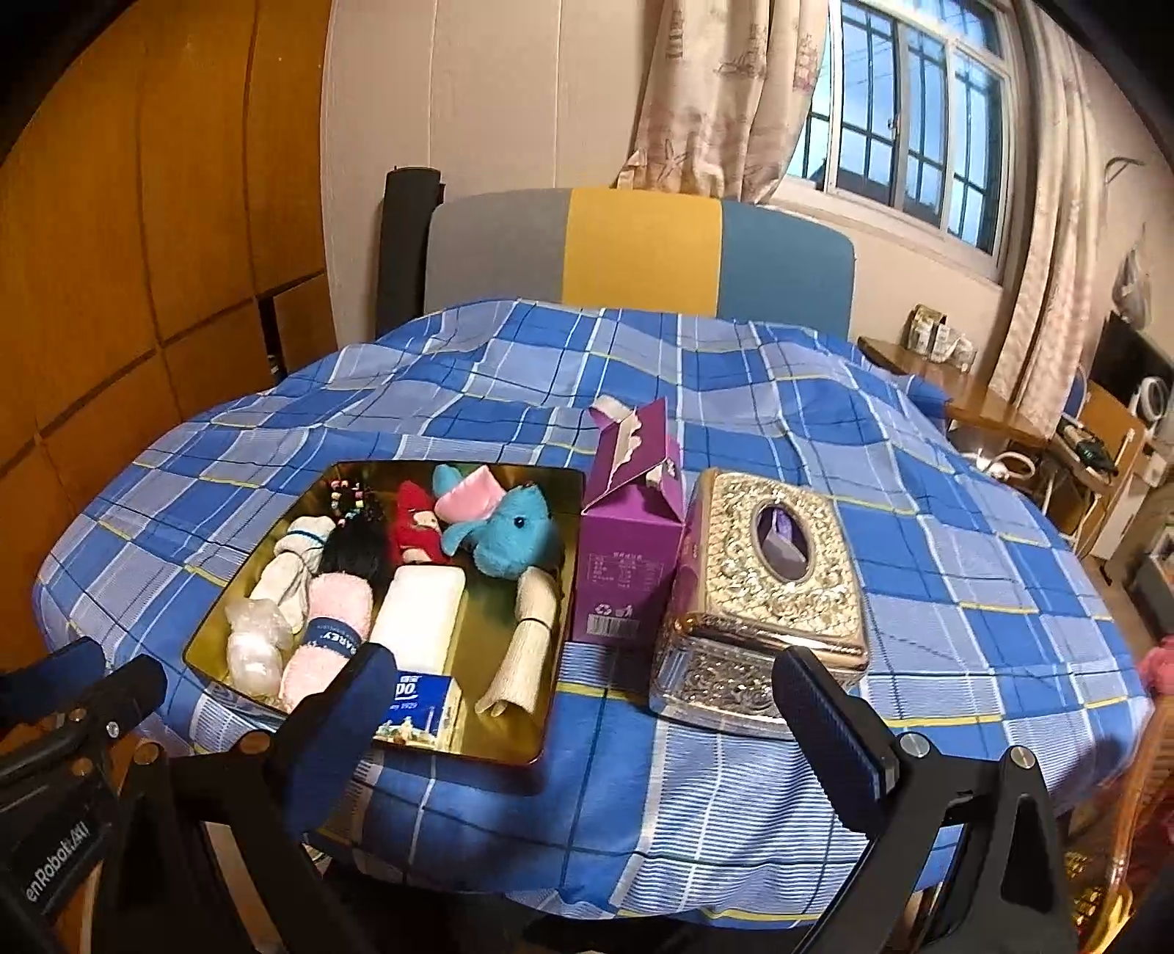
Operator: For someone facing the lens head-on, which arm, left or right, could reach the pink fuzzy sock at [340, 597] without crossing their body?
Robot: right
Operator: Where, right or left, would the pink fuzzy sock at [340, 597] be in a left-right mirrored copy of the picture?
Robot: right
